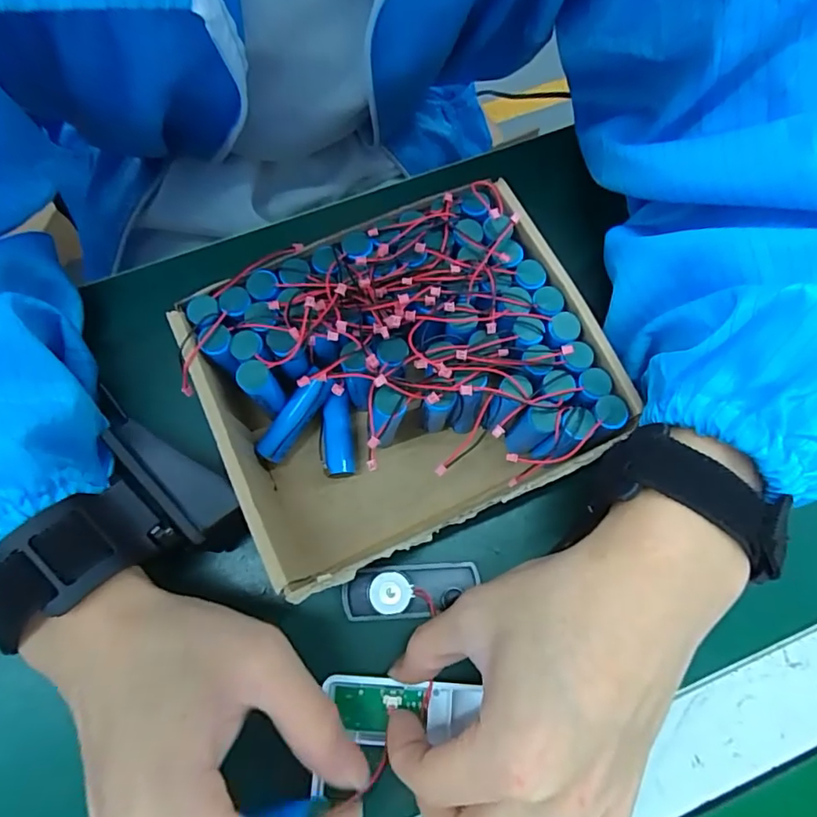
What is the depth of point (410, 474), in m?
0.21
